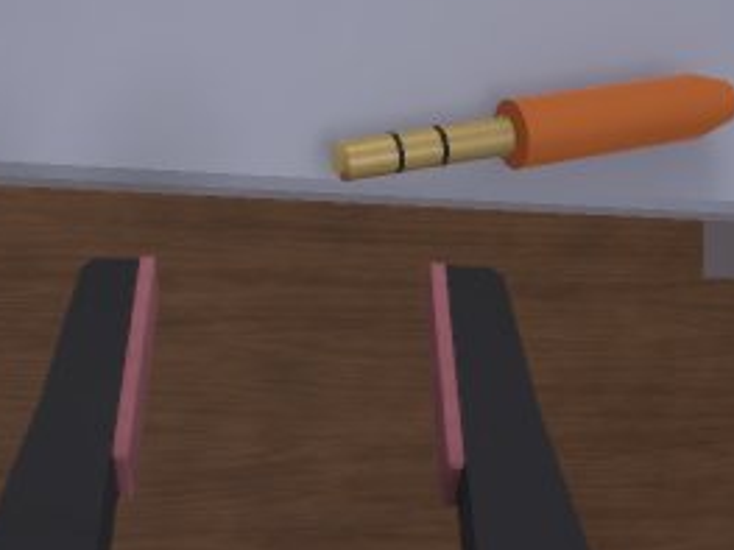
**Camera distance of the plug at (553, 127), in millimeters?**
Its depth is about 201 mm.

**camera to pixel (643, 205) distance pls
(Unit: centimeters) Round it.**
Roughly 22 cm.

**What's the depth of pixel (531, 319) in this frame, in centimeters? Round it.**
It's 97 cm away.

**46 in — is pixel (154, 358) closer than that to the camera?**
Yes.

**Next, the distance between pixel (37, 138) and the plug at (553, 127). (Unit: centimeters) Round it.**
Roughly 8 cm in a straight line.

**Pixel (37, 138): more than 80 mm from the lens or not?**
Yes.

